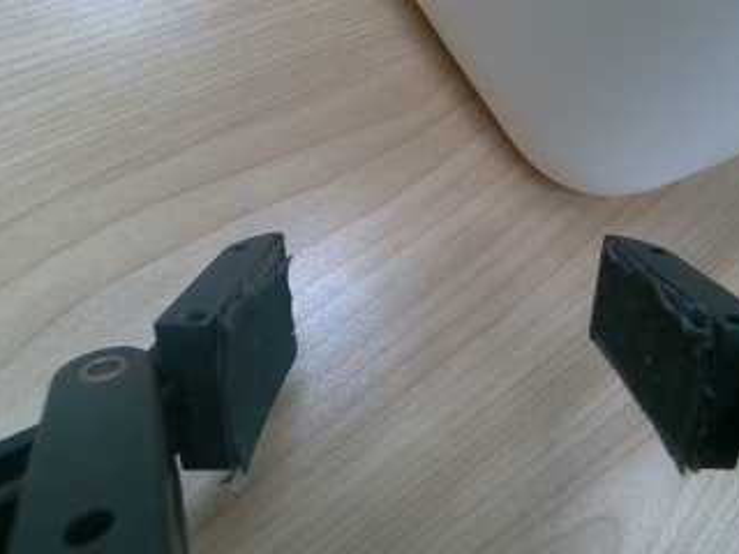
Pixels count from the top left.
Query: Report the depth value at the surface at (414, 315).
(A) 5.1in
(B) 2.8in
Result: A
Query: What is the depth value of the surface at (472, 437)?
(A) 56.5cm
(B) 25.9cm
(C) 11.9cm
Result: C
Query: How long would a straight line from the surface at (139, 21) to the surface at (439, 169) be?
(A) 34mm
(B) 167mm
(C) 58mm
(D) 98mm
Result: D
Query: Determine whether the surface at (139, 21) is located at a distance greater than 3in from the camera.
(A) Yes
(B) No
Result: A
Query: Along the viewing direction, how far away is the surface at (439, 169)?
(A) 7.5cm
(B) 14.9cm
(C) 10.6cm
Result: B
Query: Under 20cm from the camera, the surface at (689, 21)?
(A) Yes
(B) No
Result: A
